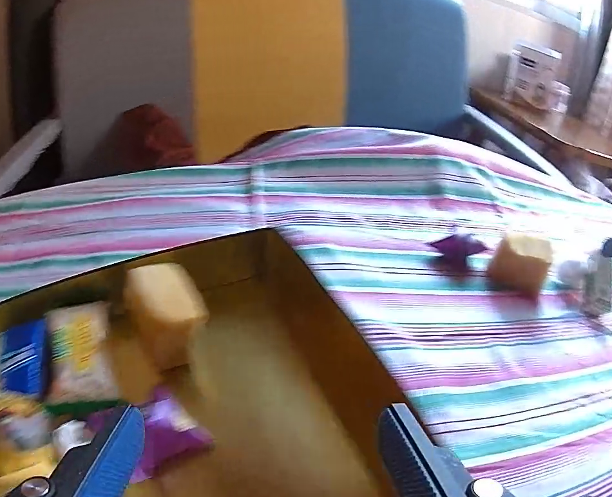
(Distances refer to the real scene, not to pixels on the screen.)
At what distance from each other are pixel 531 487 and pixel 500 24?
1549 mm

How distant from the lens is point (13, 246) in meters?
0.39

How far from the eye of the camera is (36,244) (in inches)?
15.64

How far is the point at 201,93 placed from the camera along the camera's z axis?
0.92 m

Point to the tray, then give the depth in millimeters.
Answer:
(306, 301), 316 millimeters

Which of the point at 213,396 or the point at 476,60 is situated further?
the point at 476,60

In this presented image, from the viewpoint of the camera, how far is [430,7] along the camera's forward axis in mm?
926

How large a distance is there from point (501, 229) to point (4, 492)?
59.4 cm

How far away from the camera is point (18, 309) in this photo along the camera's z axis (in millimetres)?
264

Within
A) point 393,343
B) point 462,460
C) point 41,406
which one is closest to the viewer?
point 41,406

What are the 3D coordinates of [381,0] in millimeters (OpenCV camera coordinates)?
(216, -666, 901)

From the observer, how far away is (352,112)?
1000 millimetres

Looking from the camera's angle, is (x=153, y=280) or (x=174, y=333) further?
(x=153, y=280)

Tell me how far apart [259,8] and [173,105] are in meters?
0.33

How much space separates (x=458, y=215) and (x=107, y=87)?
2.857ft

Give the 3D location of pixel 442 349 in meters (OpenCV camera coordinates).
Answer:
(0.118, 0.083, 0.317)

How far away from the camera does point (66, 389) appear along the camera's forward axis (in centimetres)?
21.6

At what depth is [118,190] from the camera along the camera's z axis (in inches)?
19.27
